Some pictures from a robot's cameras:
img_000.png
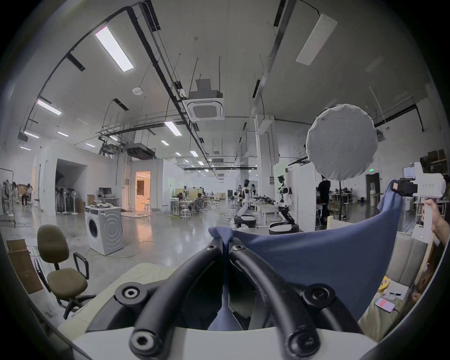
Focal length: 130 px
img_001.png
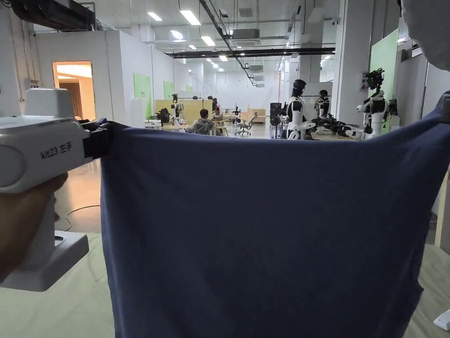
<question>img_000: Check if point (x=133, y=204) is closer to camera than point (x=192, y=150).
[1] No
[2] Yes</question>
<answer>2</answer>
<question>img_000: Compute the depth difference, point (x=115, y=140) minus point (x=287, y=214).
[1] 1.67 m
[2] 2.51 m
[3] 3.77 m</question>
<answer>2</answer>
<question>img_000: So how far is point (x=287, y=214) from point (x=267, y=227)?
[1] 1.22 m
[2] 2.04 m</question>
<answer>1</answer>
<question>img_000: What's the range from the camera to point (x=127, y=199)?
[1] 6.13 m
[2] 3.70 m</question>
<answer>1</answer>
